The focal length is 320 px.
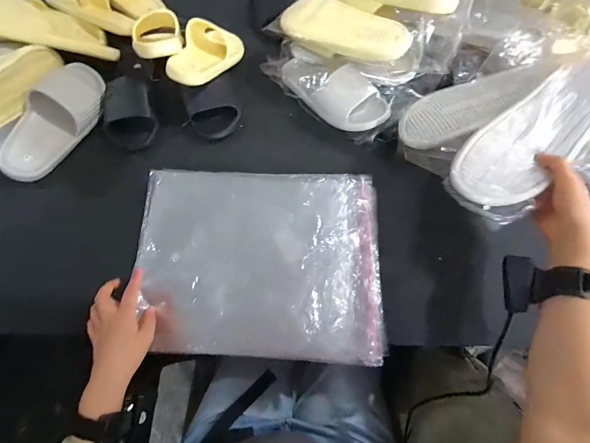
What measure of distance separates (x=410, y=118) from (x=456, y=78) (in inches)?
5.05

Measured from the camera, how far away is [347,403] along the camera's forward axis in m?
0.591

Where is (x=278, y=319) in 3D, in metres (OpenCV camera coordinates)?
(-0.024, 0.147, 0.480)

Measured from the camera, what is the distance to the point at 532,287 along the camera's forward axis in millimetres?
392

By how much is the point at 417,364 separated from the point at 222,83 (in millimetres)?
674

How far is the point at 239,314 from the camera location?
483 mm

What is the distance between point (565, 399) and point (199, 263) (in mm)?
481

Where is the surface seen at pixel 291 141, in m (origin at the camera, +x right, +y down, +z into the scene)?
(-0.007, -0.161, 0.642)

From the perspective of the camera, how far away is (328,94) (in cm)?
60.1

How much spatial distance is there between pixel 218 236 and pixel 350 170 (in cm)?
28.1

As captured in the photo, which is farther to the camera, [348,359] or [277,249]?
[277,249]

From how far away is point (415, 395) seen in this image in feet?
1.947

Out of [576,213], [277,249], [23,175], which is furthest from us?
[23,175]

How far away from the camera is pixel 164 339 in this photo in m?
0.487

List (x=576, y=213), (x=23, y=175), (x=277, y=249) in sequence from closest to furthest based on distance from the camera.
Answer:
1. (x=576, y=213)
2. (x=277, y=249)
3. (x=23, y=175)

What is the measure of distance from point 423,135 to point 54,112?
0.666 m

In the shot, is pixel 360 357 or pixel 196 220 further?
pixel 196 220

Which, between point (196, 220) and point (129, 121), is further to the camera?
point (129, 121)

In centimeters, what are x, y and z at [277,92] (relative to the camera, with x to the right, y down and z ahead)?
(-3.6, -27.1, 66.9)

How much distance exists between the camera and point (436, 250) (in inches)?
20.69

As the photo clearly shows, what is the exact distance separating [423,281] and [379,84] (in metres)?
0.371

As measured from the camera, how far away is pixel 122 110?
0.623m

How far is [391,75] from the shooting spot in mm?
610
